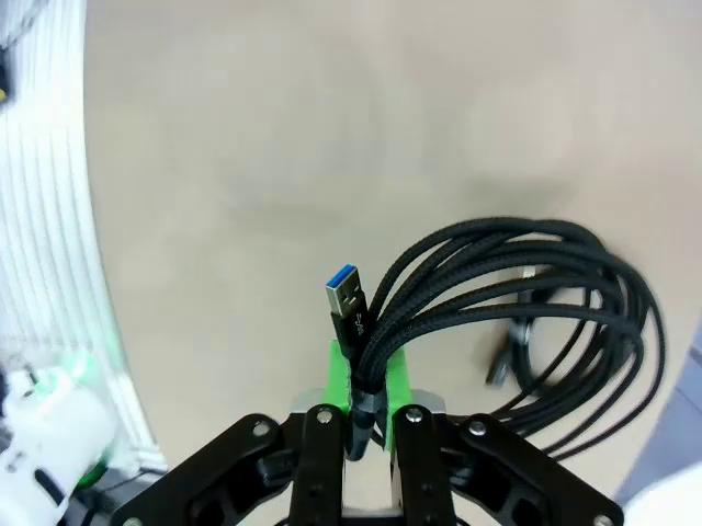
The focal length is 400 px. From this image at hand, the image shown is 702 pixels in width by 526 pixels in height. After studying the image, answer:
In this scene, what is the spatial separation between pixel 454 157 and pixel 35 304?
1.896 ft

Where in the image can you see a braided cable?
(505, 264)

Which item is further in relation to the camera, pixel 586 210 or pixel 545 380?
pixel 545 380

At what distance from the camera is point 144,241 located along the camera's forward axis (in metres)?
0.272

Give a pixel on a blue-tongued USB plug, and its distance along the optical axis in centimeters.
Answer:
(346, 294), 12.1 centimeters

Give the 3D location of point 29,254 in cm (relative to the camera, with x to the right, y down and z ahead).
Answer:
(-44.9, -2.4, 42.0)

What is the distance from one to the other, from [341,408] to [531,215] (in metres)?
0.227

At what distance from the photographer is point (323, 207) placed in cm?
26.7

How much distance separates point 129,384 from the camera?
49.2 cm

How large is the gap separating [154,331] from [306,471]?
0.268 meters

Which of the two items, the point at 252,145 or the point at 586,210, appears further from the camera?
the point at 586,210

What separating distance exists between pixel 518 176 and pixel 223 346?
10.26 inches

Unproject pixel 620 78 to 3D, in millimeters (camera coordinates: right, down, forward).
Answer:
(208, -150, 230)

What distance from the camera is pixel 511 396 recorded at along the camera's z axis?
33.2 centimetres

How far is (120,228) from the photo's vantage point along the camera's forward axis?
0.267m

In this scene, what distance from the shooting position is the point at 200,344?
0.304 metres

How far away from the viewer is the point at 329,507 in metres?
0.071

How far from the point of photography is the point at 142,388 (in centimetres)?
32.2

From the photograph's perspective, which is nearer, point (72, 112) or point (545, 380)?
point (545, 380)
